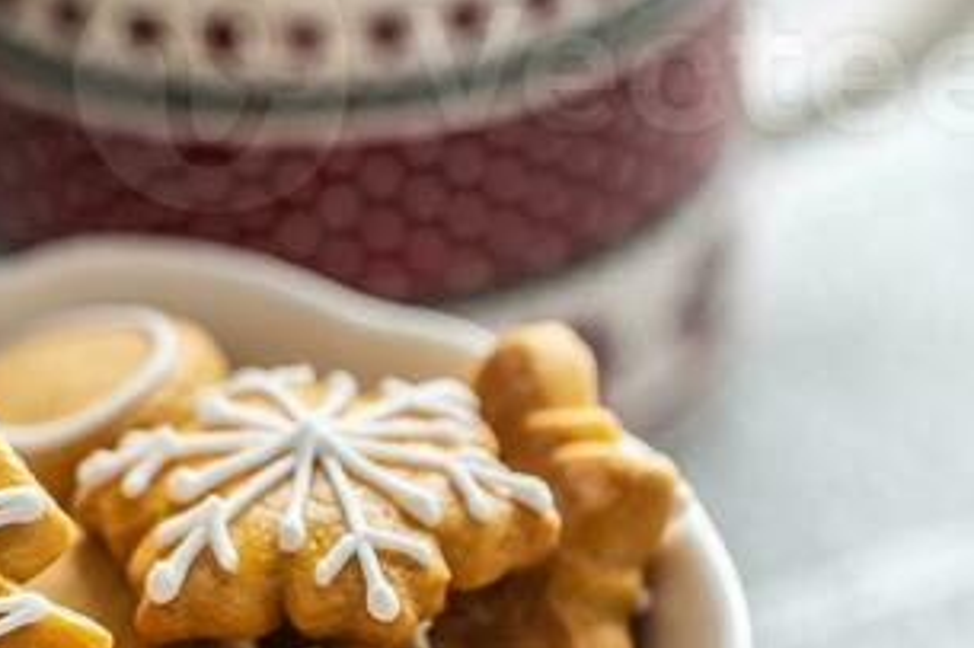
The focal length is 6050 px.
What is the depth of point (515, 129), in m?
0.58
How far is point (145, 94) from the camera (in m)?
0.58
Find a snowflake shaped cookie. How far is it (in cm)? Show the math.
Pixel: (314, 509)
Opposite edges: (84, 515), (550, 496)
Size in pixels = √((550 − 84)² + (515 − 496)²) = 466 px
Physical size ≈ 3.8 cm
Depth = focal length × physical size / size in pixels = 6050 × 3.8 / 466 = 49.3 cm
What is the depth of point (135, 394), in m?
0.52
